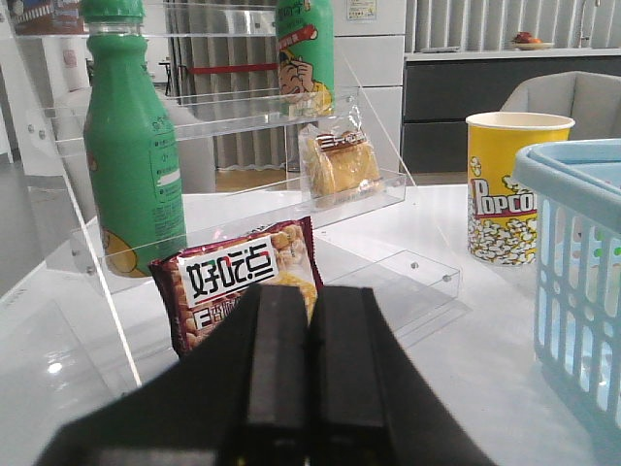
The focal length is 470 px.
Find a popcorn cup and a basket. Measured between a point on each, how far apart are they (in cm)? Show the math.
Popcorn cup: at (501, 206), depth ≈ 57.5 cm
Basket: at (574, 177), depth ≈ 30.1 cm
Gap in the image plane ≈ 6.5 cm
Depth gap = 57.5 - 30.1 = 27.4 cm
Distance = sqrt(gap in the image plane^2 + depth gap^2) = sqrt(6.5^2 + 27.4^2) = 28.2 cm
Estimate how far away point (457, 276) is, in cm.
55.1
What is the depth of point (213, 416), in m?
0.07
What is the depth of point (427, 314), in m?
0.50
